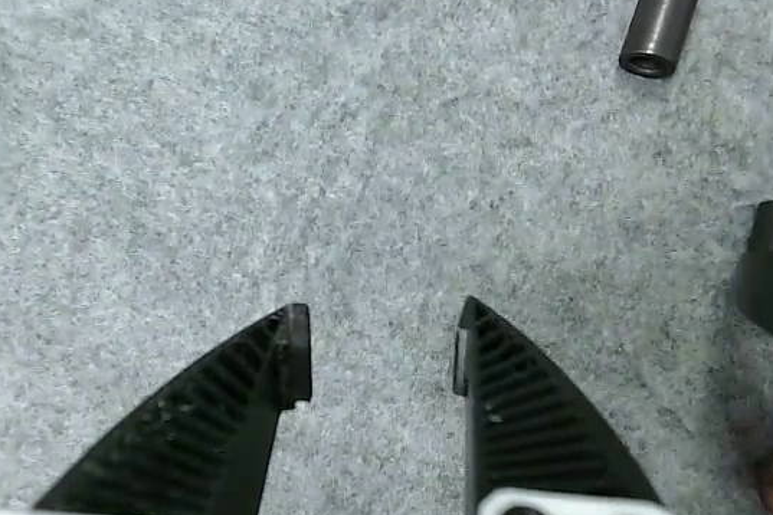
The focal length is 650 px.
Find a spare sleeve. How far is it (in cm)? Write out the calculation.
Location: (662, 15)
Opposite edges: (636, 9), (690, 27)
Size in pixels = sqrt((690 - 636)**2 + (27 - 9)**2) = 57 px
Physical size ~ 1.6 cm
Depth = focal length * physical size / size in pixels = 650 * 1.6 / 57 = 18.2 cm
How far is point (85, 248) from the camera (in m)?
0.201
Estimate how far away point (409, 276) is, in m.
0.197
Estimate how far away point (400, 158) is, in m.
0.200
